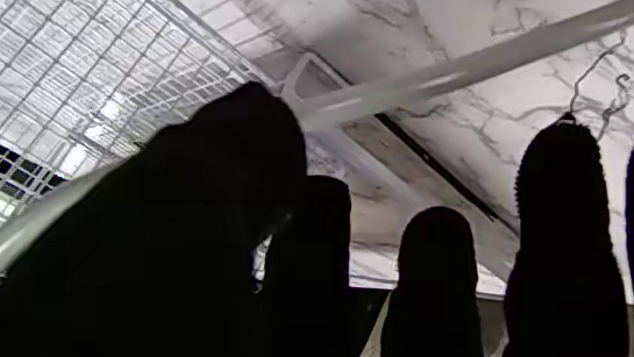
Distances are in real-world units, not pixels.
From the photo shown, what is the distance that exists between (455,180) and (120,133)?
345mm

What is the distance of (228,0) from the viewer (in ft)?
1.10

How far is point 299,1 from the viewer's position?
306 millimetres

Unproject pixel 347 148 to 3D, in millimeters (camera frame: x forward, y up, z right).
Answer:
(361, 17, 18)

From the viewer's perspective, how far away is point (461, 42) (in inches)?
10.81

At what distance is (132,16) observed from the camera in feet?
1.32

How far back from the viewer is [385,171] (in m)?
0.38

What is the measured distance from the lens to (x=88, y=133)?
633 millimetres

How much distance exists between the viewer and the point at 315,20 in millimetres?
314

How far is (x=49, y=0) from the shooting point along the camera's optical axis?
1.422ft

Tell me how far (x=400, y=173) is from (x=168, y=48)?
0.544ft

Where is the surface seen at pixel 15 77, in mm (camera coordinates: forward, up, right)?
(599, 90, -256)

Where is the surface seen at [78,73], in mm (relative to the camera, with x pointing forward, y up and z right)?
(537, 84, -184)

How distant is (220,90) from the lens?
0.44 meters

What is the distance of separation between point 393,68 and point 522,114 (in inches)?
2.75
